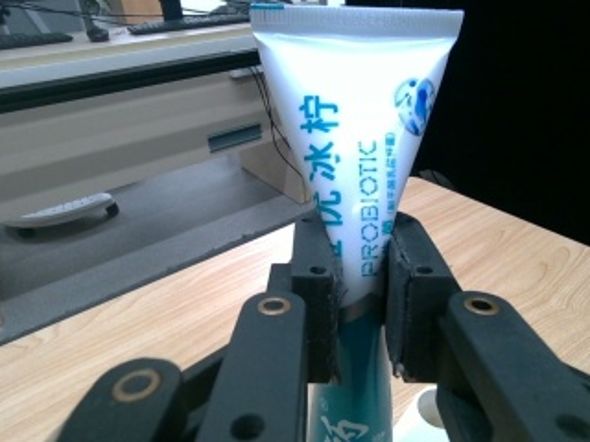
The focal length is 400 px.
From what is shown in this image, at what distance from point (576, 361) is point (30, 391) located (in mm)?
428

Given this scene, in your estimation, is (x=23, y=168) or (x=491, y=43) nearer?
(x=491, y=43)

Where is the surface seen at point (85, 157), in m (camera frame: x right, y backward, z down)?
(-0.623, -1.221, -0.190)

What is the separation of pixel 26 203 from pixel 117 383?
136.3 cm

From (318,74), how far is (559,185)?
792mm

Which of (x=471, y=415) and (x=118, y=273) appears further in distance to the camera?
(x=118, y=273)

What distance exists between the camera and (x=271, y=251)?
1.500ft

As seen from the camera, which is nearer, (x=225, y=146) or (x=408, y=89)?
(x=408, y=89)

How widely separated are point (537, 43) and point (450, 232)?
44.5 cm

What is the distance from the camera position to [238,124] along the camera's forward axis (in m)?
1.429

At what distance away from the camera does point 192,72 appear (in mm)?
976

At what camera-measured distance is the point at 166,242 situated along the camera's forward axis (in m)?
1.585

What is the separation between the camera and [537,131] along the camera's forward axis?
27.81 inches

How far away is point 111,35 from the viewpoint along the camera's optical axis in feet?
4.362

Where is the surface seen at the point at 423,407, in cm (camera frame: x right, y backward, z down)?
(5.8, -17.8, 8.5)

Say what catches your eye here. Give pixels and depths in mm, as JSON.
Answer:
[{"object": "toothpaste tube", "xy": [356, 118], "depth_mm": 80}]

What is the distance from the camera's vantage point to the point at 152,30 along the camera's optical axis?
4.405ft

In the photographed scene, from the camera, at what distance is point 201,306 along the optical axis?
39.0 cm
